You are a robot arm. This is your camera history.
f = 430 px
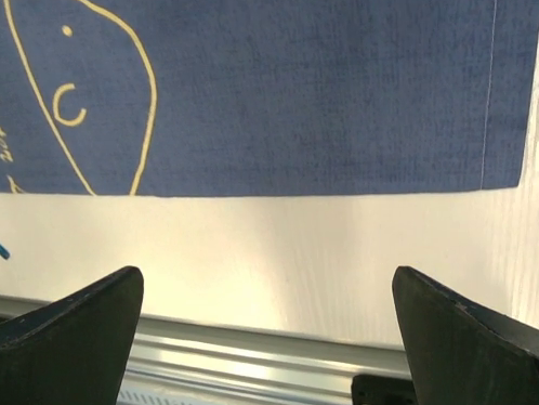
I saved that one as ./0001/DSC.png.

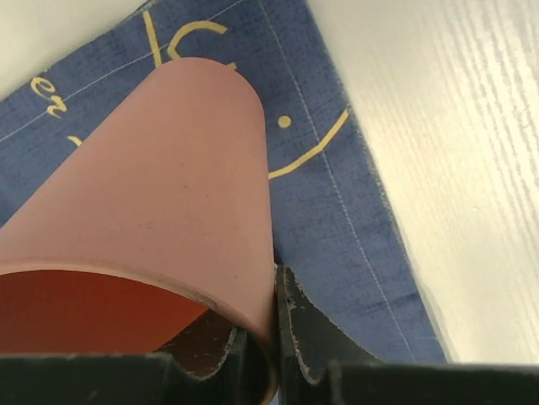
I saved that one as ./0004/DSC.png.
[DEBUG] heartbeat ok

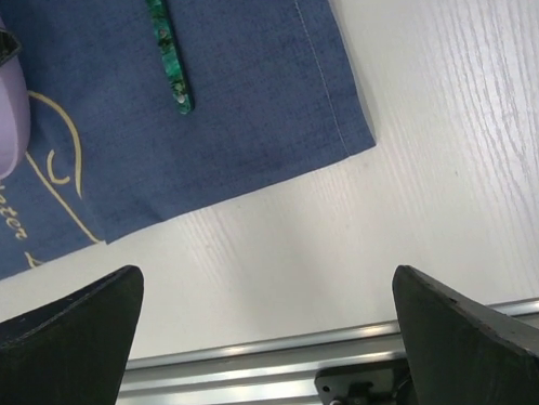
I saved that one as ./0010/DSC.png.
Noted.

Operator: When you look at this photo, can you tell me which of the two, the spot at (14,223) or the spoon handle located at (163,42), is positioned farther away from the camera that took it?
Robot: spot at (14,223)
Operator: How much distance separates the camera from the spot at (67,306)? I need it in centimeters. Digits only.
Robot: 10.1
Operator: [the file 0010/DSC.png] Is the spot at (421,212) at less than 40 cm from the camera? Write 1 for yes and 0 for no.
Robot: 1
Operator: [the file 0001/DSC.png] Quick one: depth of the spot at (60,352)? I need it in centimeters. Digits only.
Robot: 9.2
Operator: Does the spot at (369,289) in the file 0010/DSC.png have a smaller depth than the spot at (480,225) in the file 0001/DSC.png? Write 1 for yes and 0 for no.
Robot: 0
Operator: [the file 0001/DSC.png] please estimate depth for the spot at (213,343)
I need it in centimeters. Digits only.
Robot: 41.5
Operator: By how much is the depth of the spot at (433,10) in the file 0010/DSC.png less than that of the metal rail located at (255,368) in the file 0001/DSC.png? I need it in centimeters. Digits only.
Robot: 15.4
